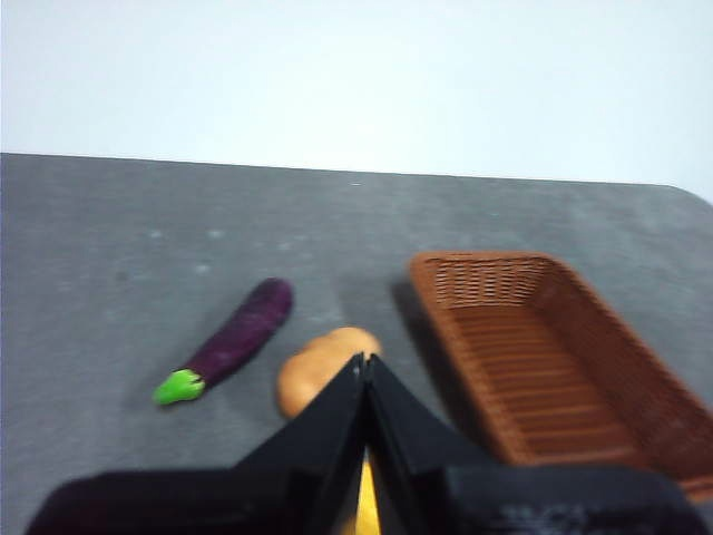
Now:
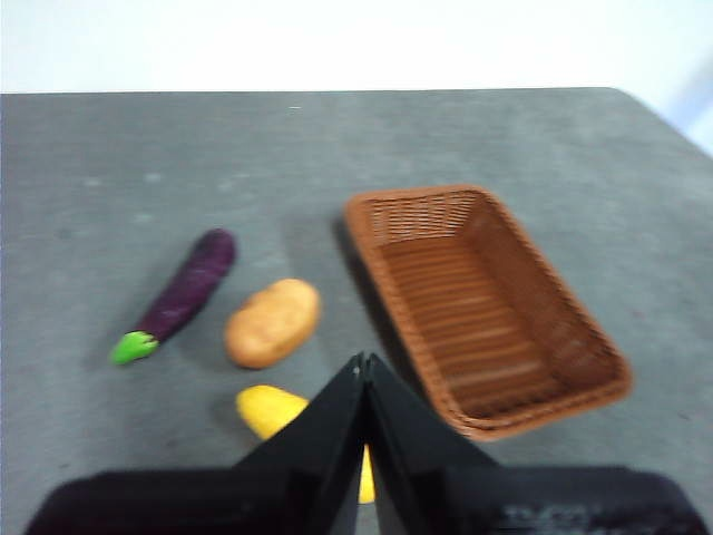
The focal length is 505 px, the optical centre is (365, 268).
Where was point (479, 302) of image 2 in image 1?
[555, 376]
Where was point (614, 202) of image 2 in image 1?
[691, 288]
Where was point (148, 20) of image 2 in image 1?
[227, 97]
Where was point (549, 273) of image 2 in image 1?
[638, 343]
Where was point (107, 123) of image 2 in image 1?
[177, 186]
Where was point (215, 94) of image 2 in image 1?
[280, 169]
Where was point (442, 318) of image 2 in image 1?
[515, 389]
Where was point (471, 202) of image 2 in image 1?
[541, 270]
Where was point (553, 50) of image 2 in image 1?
[609, 145]
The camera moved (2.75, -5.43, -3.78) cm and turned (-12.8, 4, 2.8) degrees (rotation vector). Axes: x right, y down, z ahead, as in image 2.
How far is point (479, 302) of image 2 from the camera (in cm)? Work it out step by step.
Same point in image 1: (555, 376)
Lens distortion: small
Corrected for the turn = (555, 376) rotated by (12.8, -4, -2.8) degrees = (514, 252)
Shift in y = 252 − 302 = -50 px
Pixels from centre = 252 − 268 = -16 px
Depth = (focal length × move down − pixels from centre × move ahead) ÷ shift = (505 × (-5.43) − (-16) × (-3.78)) ÷ (-50) = (-2742.15 − 60.48) ÷ (-50) = -2802.63 ÷ (-50) = 56.1 cm
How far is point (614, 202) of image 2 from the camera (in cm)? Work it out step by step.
Same point in image 1: (691, 288)
Lens distortion: small
Corrected for the turn = (691, 288) rotated by (12.8, -4, -2.8) degrees = (647, 161)
Shift in y = 161 − 202 = -41 px
Pixels from centre = 161 − 268 = -107 px
Depth = (focal length × move down − pixels from centre × move ahead) ÷ shift = (505 × (-5.43) − (-107) × (-3.78)) ÷ (-41) = (-2742.15 − 404.46) ÷ (-41) = -3146.61 ÷ (-41) = 76.7 cm
